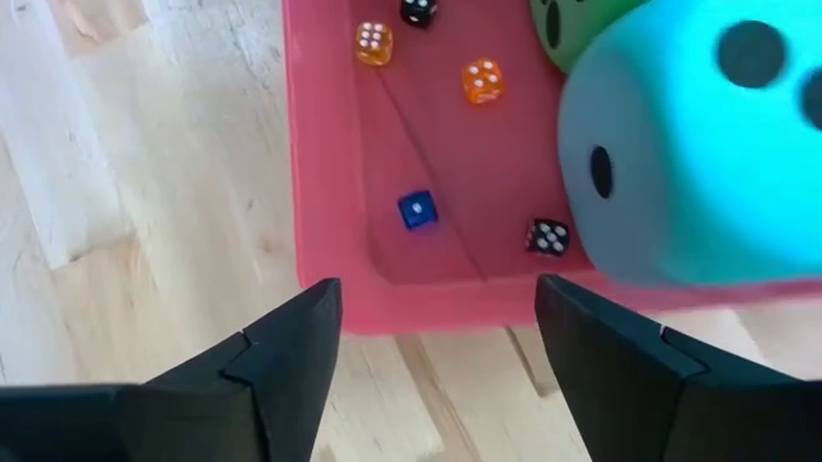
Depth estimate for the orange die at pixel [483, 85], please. approx. 17.8 centimeters
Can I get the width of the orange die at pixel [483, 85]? approx. 1.7 centimeters
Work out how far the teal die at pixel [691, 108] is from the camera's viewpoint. approx. 10.1 centimeters
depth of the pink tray approx. 18.6 centimeters
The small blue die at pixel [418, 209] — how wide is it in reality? approx. 1.3 centimeters
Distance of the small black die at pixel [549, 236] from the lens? approx. 17.2 centimeters
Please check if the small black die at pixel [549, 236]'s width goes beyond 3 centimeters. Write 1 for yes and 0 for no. 0
